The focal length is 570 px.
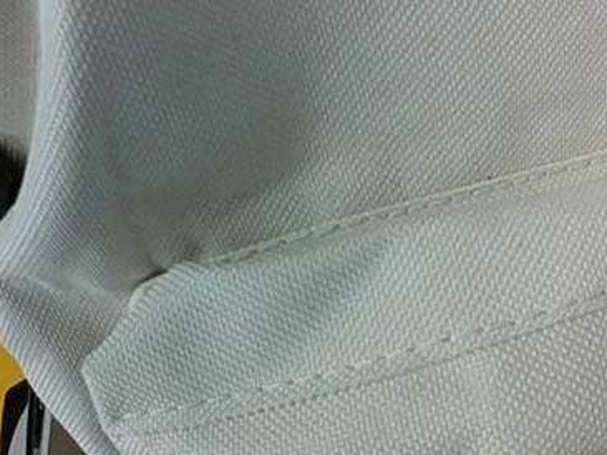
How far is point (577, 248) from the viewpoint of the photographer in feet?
0.232

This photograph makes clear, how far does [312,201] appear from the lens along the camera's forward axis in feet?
0.281

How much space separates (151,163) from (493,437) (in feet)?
0.196

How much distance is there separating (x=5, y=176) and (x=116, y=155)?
1.09 inches

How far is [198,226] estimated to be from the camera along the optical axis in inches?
3.40

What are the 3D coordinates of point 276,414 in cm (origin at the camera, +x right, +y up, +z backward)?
(-0.4, -2.5, -7.4)

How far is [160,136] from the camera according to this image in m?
0.076

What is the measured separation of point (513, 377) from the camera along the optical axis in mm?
69

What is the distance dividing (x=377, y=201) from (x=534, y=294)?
2.7 centimetres

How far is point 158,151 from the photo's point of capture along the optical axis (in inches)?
3.04

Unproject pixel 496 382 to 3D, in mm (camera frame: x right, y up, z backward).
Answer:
(25, -20, -70)

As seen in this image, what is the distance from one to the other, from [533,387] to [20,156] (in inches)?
3.40

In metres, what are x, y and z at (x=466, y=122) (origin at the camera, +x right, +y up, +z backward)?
(0.023, 0.015, -0.078)

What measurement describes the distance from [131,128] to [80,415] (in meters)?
0.057

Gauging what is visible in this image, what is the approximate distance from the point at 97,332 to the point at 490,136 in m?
0.071

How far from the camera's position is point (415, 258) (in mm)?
77

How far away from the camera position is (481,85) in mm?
75

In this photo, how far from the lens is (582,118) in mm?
77
